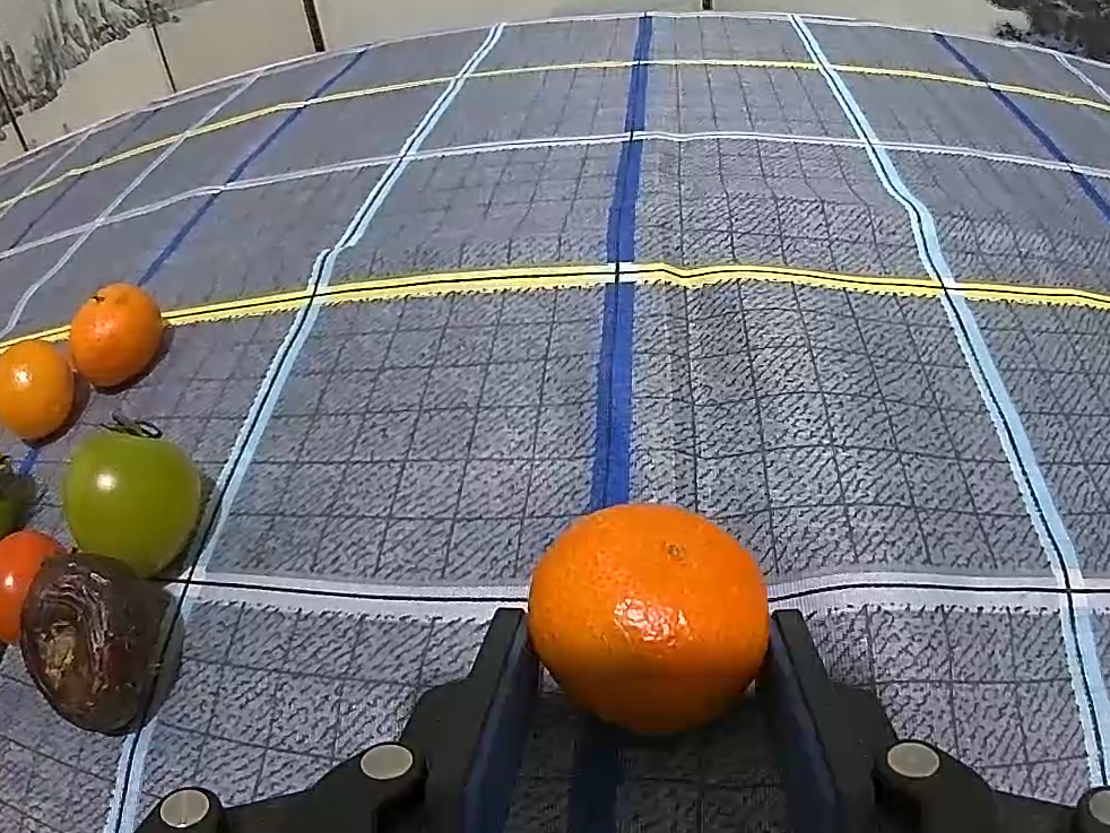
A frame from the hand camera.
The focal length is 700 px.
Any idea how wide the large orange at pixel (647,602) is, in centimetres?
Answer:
Around 3.8 centimeters
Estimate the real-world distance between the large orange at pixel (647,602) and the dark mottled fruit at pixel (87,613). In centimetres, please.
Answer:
Around 11.6 centimeters
